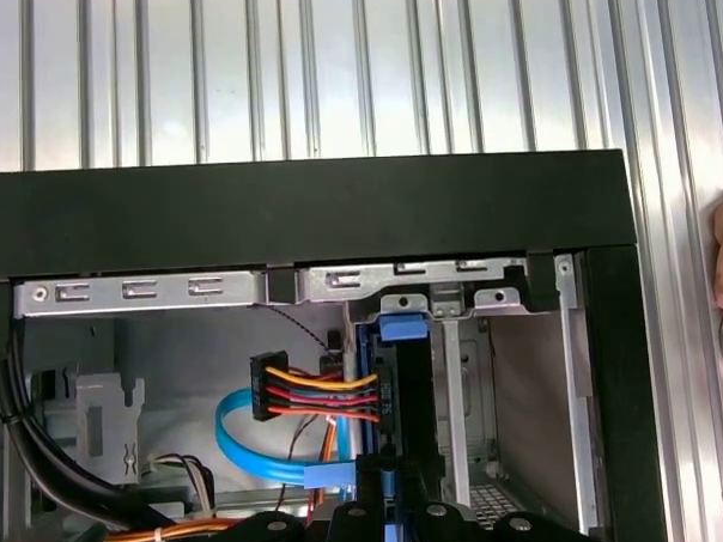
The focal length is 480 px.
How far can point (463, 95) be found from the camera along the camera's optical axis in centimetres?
35.6

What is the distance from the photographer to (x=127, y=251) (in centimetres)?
15.5

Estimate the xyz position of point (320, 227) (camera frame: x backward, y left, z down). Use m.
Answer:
(-0.159, 0.014, -0.014)

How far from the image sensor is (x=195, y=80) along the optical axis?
0.34 m

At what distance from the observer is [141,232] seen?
0.16 meters

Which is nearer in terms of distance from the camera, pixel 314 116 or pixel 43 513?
pixel 43 513

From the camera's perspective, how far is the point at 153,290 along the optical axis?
6.25 inches

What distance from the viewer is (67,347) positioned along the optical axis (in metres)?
0.25

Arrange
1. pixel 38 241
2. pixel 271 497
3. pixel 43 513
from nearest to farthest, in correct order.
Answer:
pixel 38 241
pixel 43 513
pixel 271 497

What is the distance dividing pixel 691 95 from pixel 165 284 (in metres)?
0.41

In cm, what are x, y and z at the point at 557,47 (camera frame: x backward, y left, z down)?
(-36.4, -15.1, -17.2)

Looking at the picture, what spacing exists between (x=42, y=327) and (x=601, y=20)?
1.414 ft

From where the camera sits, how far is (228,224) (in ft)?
0.52

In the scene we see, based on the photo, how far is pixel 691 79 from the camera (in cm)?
36.7

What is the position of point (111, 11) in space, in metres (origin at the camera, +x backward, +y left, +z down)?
(-0.346, 0.183, -0.190)

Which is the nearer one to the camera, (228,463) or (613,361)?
(613,361)

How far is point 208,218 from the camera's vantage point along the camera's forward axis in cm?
15.8

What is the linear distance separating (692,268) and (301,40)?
0.34m

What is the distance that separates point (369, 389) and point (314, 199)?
0.07 m

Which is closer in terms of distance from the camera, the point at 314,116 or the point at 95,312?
the point at 95,312

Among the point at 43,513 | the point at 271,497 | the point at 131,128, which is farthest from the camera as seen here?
the point at 131,128

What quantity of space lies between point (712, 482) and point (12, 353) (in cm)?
43.8

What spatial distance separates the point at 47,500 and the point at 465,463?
206mm
